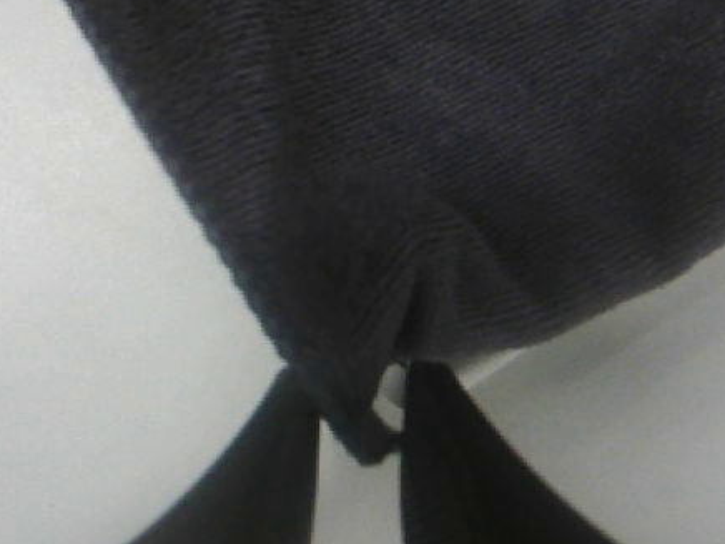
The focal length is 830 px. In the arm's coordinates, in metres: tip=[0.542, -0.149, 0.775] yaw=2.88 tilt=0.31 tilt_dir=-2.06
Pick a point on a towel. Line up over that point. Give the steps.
Towel: pixel (496, 89)
Going straight down, the gripper lands at: (362, 427)
Error right in the picture ~ 0.022 m
Error up in the picture ~ 0.049 m
Picture right, in the arm's axes = (cos(yaw), sin(yaw)) = (cos(2.88), sin(2.88)) = (-0.966, 0.259)
Picture up, in the arm's axes = (-sin(yaw), cos(yaw)) = (-0.259, -0.966)
Move = error right * picture right + error up * picture up = 0.022 * (-0.966, 0.259) + 0.049 * (-0.259, -0.966) = (-0.034, -0.042) m
Goal = tip + move = (0.542, -0.149) + (-0.034, -0.042) = (0.508, -0.191) m
Distance to move = sqrt((-0.034)**2 + (-0.042)**2) = 0.054 m
Lined up before the move (within 0.02 m)? 0.054 >= 0.02, so no
